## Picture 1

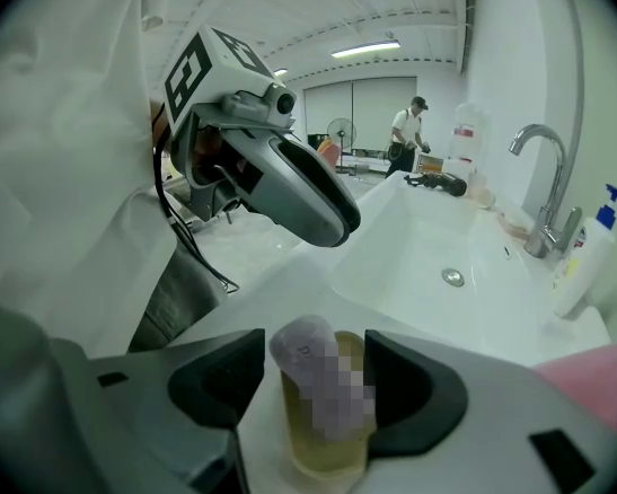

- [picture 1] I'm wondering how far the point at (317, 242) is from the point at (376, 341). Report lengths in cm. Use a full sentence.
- The distance of the point at (376, 341) from the point at (317, 242) is about 7.0 centimetres.
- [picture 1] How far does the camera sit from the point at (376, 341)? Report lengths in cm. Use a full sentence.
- Seen from the camera, the point at (376, 341) lies at a depth of 7.8 centimetres.
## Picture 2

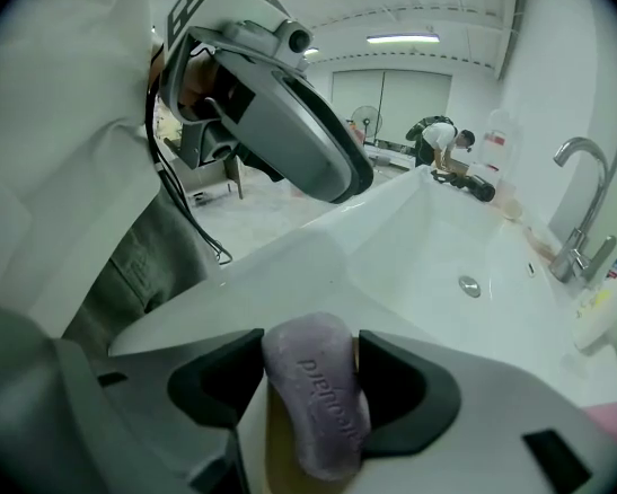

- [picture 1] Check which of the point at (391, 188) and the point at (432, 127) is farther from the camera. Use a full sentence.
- From the camera's viewpoint, the farther of the point at (391, 188) and the point at (432, 127) is the point at (432, 127).
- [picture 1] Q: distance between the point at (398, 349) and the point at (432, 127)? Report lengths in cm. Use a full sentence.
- Between the point at (398, 349) and the point at (432, 127), the distance is 457.0 centimetres.
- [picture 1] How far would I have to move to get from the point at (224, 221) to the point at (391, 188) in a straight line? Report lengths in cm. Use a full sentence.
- The straight-line distance between the point at (224, 221) and the point at (391, 188) is 222.2 centimetres.
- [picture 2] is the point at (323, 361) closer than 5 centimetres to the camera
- No.
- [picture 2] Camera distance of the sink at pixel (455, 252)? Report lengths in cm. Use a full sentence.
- Along the camera's viewing axis, the sink at pixel (455, 252) is 41.2 centimetres out.
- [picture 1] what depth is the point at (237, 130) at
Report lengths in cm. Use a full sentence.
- The z-distance from the camera to the point at (237, 130) is 9.8 centimetres.
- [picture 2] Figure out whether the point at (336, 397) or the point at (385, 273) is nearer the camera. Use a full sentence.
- In the depth comparison of the point at (385, 273) and the point at (336, 397), the closer one is the point at (336, 397).
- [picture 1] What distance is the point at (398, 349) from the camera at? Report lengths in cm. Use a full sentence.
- The depth of the point at (398, 349) is 6.5 centimetres.
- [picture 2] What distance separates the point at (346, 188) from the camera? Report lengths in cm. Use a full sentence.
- The point at (346, 188) is at a depth of 7.8 centimetres.
